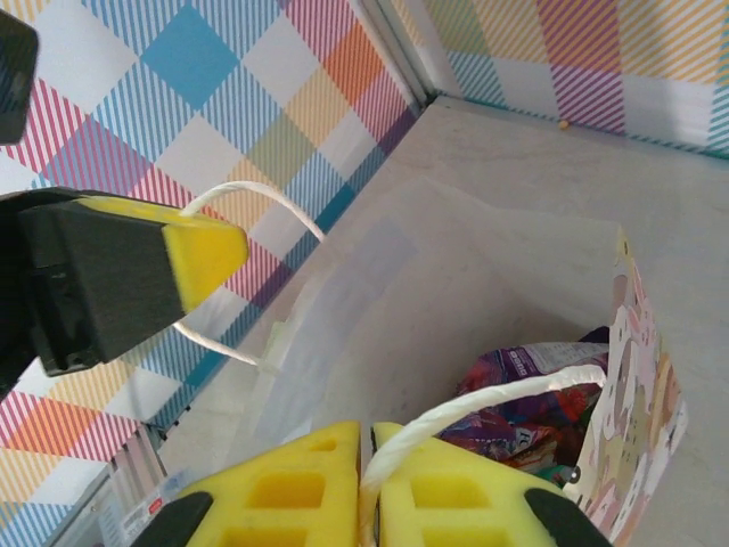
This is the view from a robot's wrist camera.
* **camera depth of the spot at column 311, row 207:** 75.4 centimeters
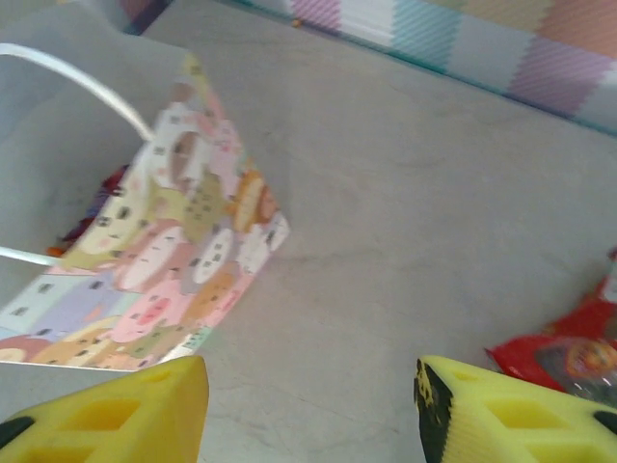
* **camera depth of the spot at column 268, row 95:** 55.0 centimeters
